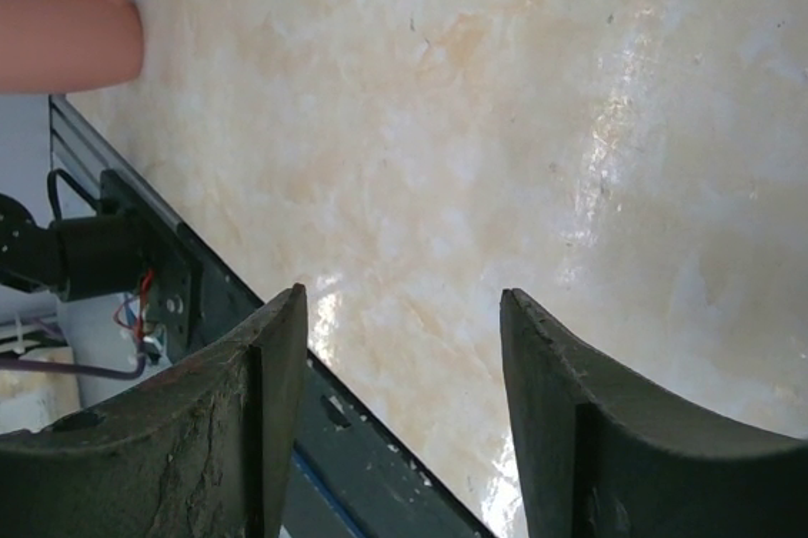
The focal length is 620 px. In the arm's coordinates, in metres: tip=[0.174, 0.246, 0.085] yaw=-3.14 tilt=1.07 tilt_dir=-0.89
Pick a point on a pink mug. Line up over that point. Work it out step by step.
Pink mug: pixel (52, 32)
Going straight down, the gripper lands at: (581, 262)
Offset right in the image ≈ -0.366 m
Offset up in the image ≈ 0.110 m
Image right, in the arm's axes = (cos(yaw), sin(yaw)) = (cos(-3.14), sin(-3.14)) = (-1.000, -0.002)
Image up, in the arm's axes = (-sin(yaw), cos(yaw)) = (0.002, -1.000)
Move = offset right × image right + offset up × image up = -0.366 × (-1.000, -0.002) + 0.110 × (0.002, -1.000) = (0.366, -0.109) m
Target = tip + move = (0.174, 0.246) + (0.366, -0.109) = (0.540, 0.137) m
Length of the move = √(0.366² + (-0.109)²) = 0.382 m
Lined up already (within 0.02 m)? 0.382 ≥ 0.02, so no
